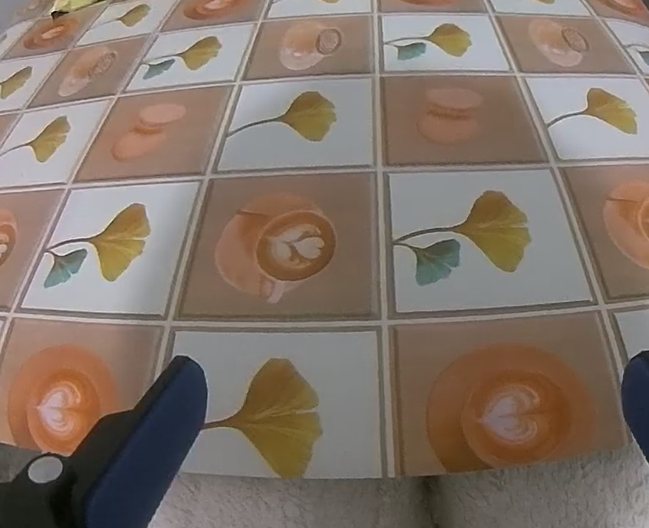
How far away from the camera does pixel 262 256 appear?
10.13 inches

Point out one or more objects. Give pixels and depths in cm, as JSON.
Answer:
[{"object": "worktop", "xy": [320, 220], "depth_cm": 26.8}]

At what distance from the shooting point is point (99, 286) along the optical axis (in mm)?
257

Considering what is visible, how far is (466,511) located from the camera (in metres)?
0.214

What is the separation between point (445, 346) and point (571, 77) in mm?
234

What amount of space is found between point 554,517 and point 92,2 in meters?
0.622

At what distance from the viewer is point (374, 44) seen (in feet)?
1.217

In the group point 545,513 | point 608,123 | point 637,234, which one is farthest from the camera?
point 608,123

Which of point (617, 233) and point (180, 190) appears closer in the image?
point (617, 233)

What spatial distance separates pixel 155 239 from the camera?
10.71 inches

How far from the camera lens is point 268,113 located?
0.329 m

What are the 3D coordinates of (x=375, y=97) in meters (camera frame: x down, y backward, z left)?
(-0.108, -0.328, -0.032)

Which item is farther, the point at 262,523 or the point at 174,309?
the point at 174,309

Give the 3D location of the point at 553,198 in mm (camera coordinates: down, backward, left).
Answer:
(-34, -258, -122)

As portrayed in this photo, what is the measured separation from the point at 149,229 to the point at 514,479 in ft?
0.730

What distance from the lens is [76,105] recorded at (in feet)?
1.210

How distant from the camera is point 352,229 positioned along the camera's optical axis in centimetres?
26.1

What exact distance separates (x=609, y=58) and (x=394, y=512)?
1.160 ft
